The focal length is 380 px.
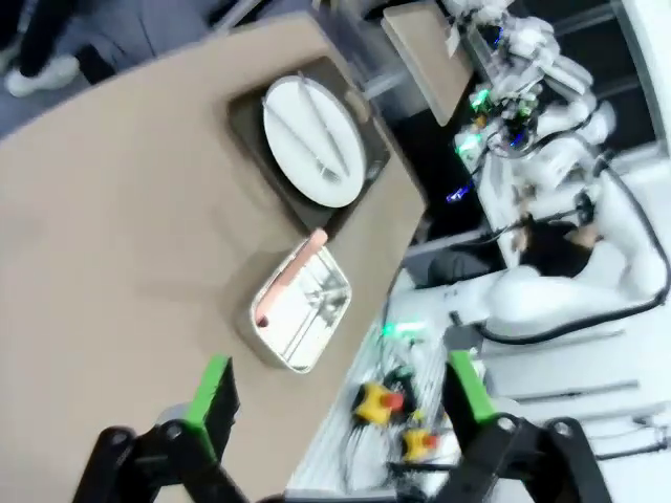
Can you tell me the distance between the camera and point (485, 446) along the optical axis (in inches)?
3.40

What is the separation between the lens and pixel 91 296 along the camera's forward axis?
1.173ft

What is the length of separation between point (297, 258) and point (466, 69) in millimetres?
2625

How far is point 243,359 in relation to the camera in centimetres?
49.1

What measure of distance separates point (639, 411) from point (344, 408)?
2475 millimetres

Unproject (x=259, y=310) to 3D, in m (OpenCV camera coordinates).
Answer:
(-0.093, 0.067, 0.469)

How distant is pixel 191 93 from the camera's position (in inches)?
20.26

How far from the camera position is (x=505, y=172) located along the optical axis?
96.55 inches

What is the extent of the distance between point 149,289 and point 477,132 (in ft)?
6.230

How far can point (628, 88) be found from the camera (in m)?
3.010

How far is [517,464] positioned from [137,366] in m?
0.404

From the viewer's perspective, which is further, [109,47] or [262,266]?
[109,47]

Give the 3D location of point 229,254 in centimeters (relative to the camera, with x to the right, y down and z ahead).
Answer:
(-14.5, -0.5, 51.4)

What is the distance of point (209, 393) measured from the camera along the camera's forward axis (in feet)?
0.371

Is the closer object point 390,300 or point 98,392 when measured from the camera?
point 98,392

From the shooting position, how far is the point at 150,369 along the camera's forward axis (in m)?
0.391

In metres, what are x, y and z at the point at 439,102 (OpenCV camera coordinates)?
(0.528, -0.774, 1.742)

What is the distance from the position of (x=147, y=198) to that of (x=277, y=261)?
0.220m

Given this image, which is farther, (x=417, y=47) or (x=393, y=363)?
(x=417, y=47)

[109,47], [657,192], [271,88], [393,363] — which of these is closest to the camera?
[271,88]

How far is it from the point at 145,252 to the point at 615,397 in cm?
296.4

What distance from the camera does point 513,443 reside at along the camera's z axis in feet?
0.287

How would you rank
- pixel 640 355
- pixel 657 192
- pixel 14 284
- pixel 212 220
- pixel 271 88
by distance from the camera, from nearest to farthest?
pixel 14 284 → pixel 212 220 → pixel 271 88 → pixel 640 355 → pixel 657 192
